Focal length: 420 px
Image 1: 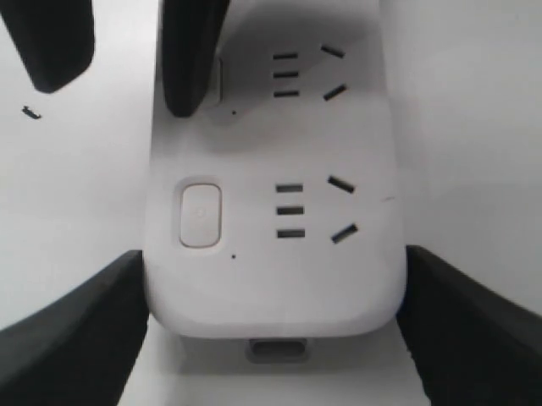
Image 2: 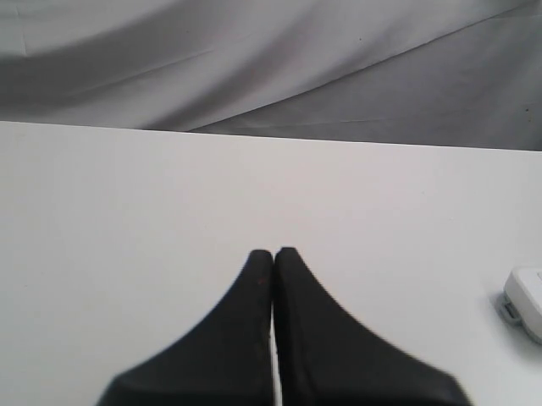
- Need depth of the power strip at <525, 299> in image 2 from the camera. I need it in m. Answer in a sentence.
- The distance from the camera to the power strip at <525, 299> in image 2 is 0.334 metres.
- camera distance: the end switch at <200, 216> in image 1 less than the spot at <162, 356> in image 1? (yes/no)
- yes
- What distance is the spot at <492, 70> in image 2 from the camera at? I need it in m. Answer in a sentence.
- The range from the camera to the spot at <492, 70> in image 2 is 1.049 metres.
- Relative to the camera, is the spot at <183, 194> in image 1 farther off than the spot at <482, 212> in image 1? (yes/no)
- no
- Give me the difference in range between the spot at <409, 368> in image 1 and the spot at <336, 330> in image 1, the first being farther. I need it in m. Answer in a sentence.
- Taking the spot at <336, 330> in image 1 as the reference, the spot at <409, 368> in image 1 is farther away by 0.027 metres.
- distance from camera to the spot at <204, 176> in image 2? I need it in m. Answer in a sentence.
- The range from the camera to the spot at <204, 176> in image 2 is 0.552 metres.
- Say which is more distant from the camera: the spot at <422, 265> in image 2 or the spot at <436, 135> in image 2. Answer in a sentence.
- Comparing the spot at <436, 135> in image 2 and the spot at <422, 265> in image 2, the more distant object is the spot at <436, 135> in image 2.
